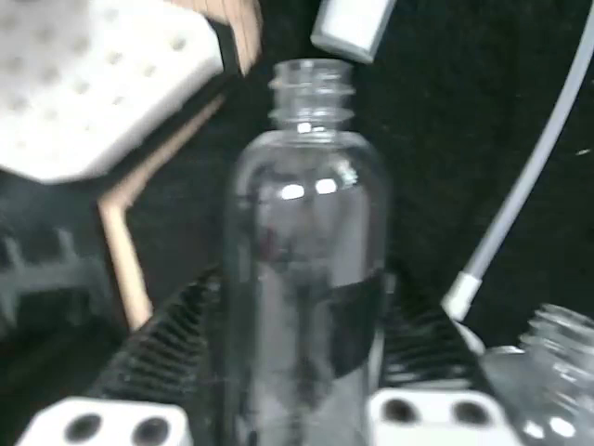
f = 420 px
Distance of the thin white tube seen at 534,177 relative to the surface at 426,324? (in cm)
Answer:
5.8 centimeters
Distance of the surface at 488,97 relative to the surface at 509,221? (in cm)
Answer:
3.7 centimeters
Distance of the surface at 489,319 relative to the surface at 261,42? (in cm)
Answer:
10.7 centimeters
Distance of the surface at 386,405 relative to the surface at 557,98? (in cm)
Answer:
9.9 centimeters
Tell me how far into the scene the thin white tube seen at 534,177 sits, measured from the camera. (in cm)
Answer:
12.4 centimeters
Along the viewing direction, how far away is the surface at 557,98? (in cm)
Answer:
12.0 centimeters
